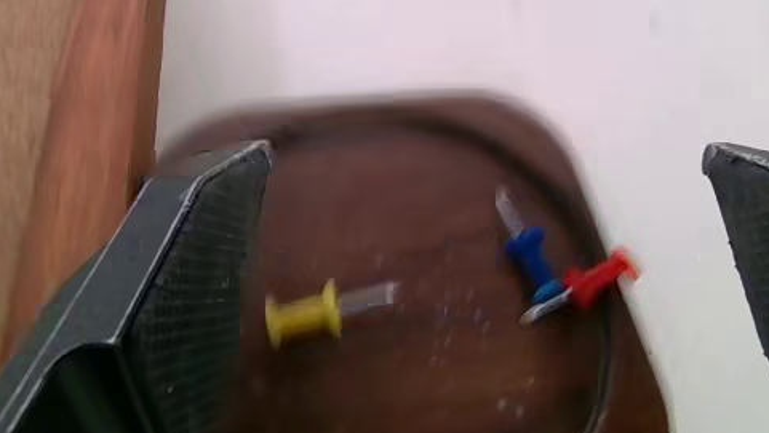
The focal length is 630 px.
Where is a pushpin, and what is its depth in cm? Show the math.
Position in the image: (314, 315)
Endpoints: (265, 320), (396, 297)
Span in pixels = √((396 − 265)² + (320 − 297)²) = 133 px
Real span ≈ 2.6 cm
Depth = focal length × real span / span in pixels = 630 × 2.6 / 133 = 12.3 cm
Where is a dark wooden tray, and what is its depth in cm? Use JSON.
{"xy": [442, 405], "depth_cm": 11.7}
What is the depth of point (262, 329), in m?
0.120
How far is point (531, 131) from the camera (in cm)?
16.1
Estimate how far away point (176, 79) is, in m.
0.161
